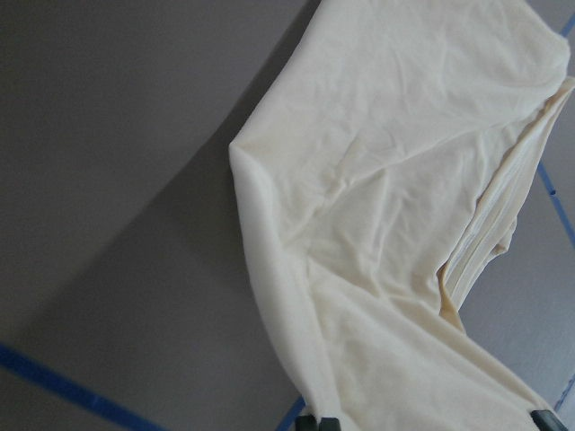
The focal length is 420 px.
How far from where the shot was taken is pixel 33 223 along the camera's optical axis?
220 mm

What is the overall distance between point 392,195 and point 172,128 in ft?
0.580

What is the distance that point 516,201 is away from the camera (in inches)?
16.00

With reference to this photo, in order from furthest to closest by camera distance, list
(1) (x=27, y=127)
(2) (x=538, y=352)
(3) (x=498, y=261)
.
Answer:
(2) (x=538, y=352)
(3) (x=498, y=261)
(1) (x=27, y=127)

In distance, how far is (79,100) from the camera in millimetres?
220

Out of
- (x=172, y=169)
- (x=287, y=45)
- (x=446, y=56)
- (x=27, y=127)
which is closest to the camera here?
(x=27, y=127)

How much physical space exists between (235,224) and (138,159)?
7.3 centimetres

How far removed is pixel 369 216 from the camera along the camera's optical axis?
316mm

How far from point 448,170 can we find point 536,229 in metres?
0.164

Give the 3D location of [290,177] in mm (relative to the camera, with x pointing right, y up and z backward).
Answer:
(2, 28, -285)

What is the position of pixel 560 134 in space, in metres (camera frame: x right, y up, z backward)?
(0.281, 0.087, -0.430)

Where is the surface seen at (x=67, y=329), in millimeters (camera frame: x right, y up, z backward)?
(-125, -64, -237)

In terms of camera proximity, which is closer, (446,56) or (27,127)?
(27,127)

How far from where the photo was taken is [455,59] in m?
0.342

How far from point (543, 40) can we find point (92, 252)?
0.419 metres

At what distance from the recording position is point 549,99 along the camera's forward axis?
408mm

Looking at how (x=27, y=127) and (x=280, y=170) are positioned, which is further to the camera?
(x=280, y=170)

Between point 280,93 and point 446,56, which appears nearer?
point 280,93

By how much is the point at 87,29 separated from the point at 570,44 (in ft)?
1.441

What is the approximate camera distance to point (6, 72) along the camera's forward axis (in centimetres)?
20.3

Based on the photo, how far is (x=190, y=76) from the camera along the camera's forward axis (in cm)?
24.6

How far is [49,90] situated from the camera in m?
0.213

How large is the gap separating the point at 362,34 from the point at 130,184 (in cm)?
18.8
